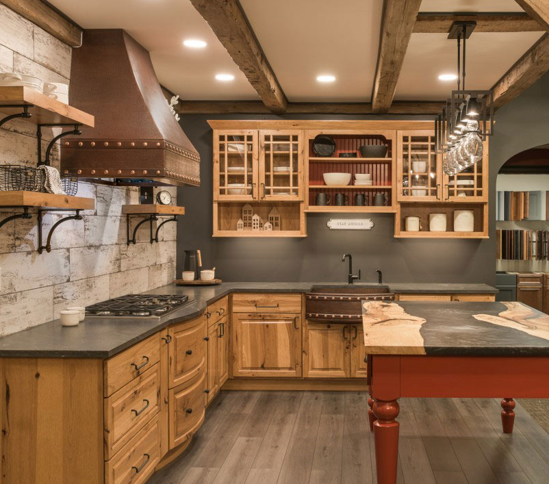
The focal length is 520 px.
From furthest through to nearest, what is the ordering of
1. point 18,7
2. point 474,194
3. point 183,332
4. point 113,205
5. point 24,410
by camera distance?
point 474,194 → point 113,205 → point 183,332 → point 18,7 → point 24,410

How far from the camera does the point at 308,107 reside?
17.4ft

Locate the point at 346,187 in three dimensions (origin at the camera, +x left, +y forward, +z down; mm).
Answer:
(-697, 5022, -525)

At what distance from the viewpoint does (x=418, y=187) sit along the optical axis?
5007 mm

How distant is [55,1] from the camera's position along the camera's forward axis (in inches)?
118

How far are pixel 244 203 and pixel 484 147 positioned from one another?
7.89 ft

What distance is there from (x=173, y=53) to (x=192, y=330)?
1.98 m

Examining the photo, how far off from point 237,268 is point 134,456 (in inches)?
116

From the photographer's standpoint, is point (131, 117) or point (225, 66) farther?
point (225, 66)

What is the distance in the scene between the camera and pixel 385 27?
2974 mm

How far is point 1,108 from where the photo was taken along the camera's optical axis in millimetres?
2611

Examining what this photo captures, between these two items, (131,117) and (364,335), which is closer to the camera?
(364,335)

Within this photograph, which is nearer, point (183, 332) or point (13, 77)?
point (13, 77)

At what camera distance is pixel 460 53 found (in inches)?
149

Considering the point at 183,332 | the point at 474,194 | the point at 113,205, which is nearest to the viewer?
the point at 183,332

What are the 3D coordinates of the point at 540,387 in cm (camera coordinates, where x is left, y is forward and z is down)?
(-123, 235, 68)

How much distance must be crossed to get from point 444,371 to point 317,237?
3042mm

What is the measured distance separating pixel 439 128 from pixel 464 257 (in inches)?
75.8

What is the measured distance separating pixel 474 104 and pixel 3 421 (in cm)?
286

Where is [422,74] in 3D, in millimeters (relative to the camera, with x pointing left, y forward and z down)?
(-1217, 4300, -1380)

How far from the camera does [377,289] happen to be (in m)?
4.61

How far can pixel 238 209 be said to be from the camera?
17.6 feet

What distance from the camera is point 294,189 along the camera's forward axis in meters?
5.11
